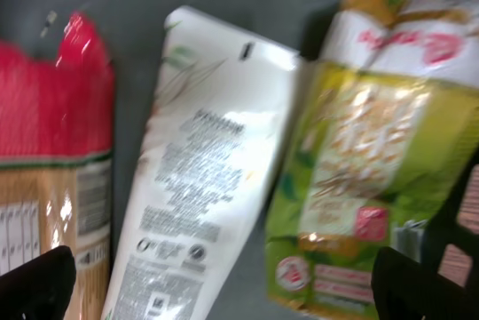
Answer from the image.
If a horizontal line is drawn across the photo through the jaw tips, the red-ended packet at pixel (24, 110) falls above it.
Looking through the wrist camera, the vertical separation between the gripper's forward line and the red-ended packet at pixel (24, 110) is 4 centimeters up.
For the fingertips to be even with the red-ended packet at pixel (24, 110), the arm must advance 4 centimeters.
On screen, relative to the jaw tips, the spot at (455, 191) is higher.
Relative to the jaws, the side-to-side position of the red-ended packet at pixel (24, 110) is 8 centimeters to the left.
